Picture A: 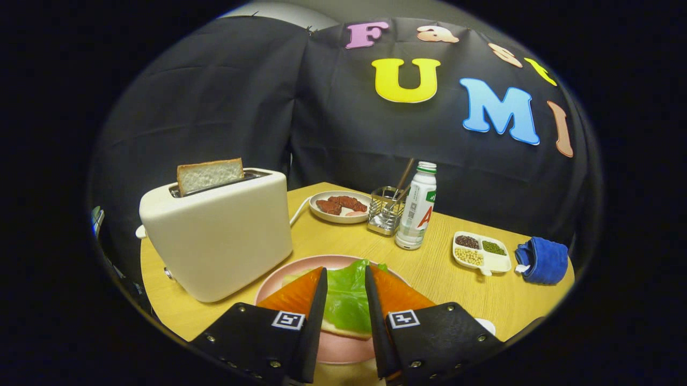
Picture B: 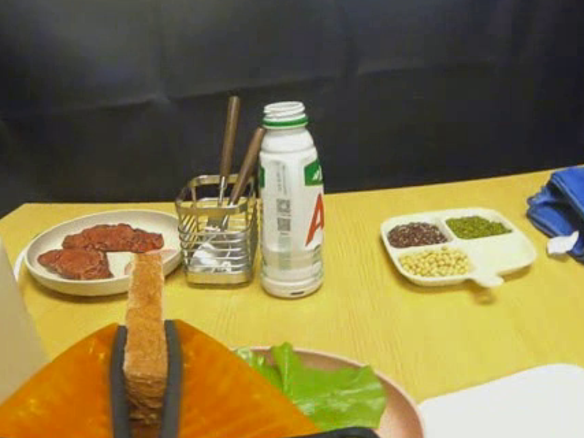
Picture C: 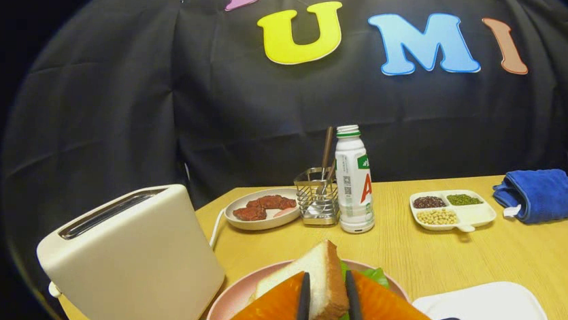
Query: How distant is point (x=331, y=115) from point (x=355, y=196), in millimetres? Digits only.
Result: 411
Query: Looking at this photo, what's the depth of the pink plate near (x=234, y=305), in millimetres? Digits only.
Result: 188
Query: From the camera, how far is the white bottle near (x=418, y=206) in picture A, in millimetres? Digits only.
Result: 324
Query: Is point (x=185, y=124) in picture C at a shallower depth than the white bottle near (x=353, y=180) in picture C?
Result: No
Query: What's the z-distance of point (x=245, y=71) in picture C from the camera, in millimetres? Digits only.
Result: 767
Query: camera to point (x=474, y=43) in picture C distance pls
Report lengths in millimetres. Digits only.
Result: 444
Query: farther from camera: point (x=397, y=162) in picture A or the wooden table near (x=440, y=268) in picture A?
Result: point (x=397, y=162) in picture A
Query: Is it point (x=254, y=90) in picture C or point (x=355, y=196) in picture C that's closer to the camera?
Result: point (x=355, y=196) in picture C
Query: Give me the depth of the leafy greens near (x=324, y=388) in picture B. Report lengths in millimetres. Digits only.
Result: 267
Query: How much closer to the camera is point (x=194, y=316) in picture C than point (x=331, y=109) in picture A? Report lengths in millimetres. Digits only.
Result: 569
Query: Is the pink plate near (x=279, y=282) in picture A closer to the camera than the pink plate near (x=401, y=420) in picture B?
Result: Yes
